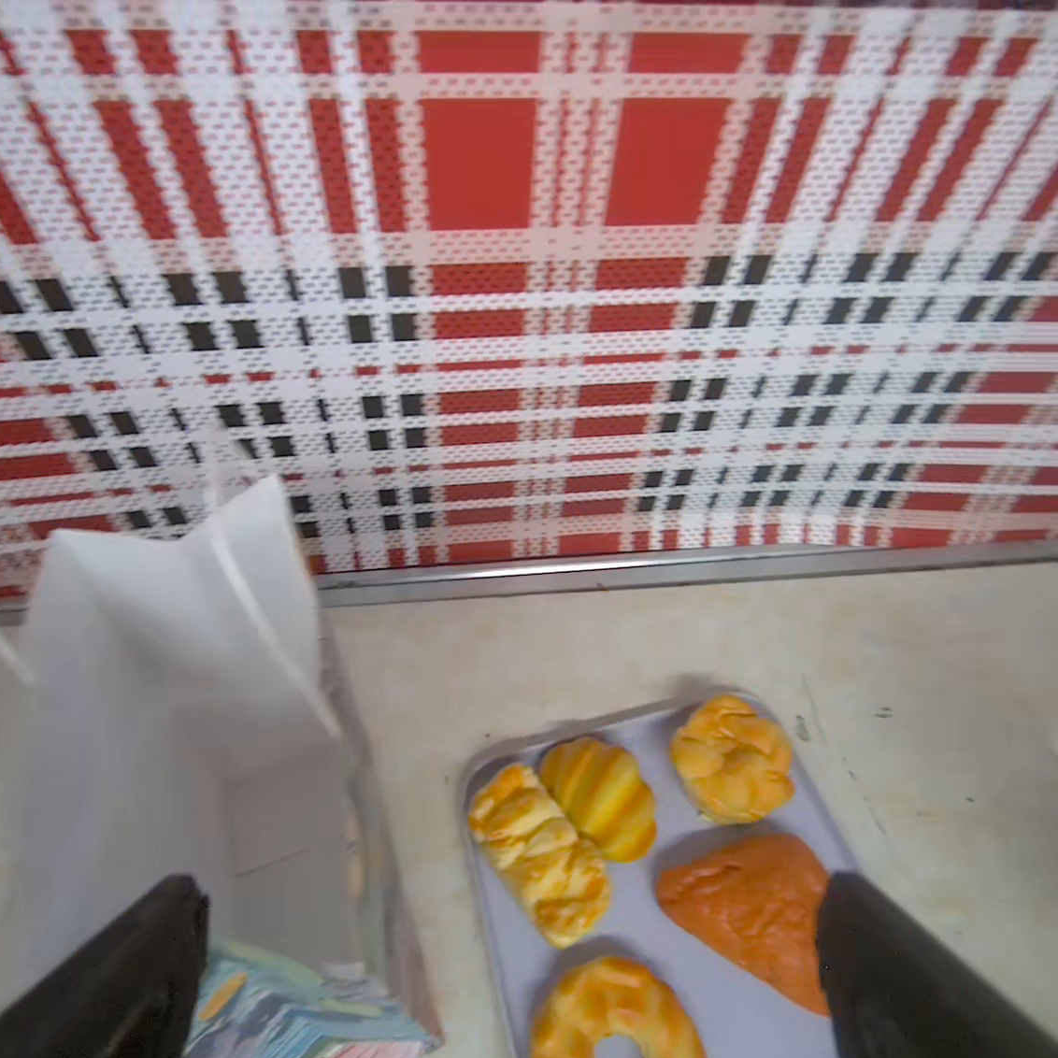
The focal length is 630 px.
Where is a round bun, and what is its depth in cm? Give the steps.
Pixel: (606, 998)
Edge pixels: (532, 1038), (699, 1038)
Size in the image = 699 - 532 = 167 px
Physical size: about 9.9 cm
Depth = focal length * physical size / size in the image = 630 * 9.9 / 167 = 37.3 cm
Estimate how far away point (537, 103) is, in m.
0.358
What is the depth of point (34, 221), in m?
0.372
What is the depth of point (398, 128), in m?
0.359
